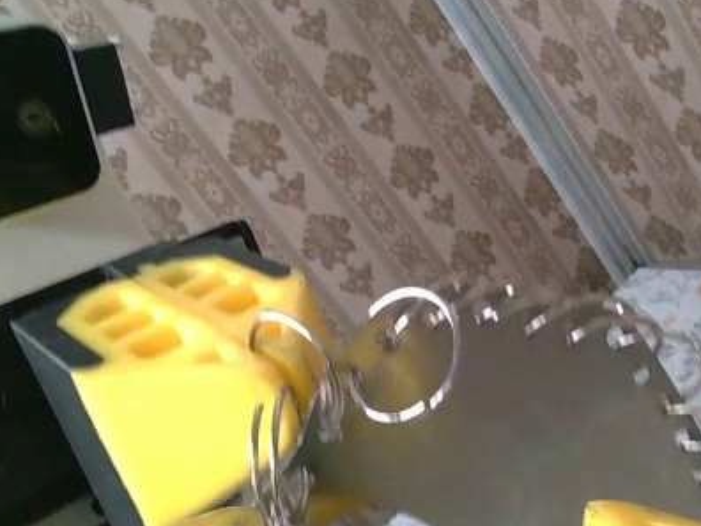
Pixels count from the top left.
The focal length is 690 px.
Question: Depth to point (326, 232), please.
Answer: 83.8 centimetres

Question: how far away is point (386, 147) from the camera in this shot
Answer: 85.9 centimetres

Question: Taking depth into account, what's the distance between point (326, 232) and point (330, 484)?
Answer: 71.6 centimetres

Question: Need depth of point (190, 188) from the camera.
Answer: 78.9 centimetres

